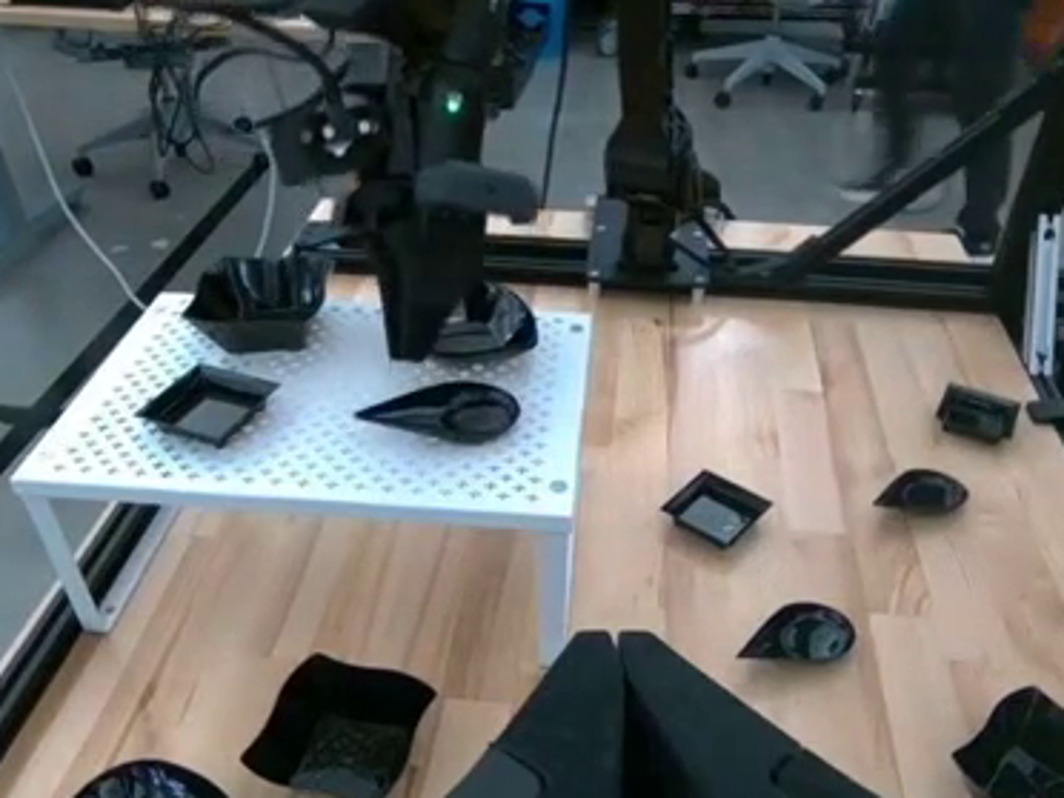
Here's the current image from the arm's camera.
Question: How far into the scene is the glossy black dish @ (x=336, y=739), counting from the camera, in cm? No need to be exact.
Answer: roughly 53 centimetres

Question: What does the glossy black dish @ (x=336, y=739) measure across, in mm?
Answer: roughly 84 millimetres

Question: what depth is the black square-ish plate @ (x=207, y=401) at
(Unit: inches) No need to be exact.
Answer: roughly 22 inches

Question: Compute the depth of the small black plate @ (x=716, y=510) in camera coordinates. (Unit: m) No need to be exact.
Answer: roughly 0.70 metres

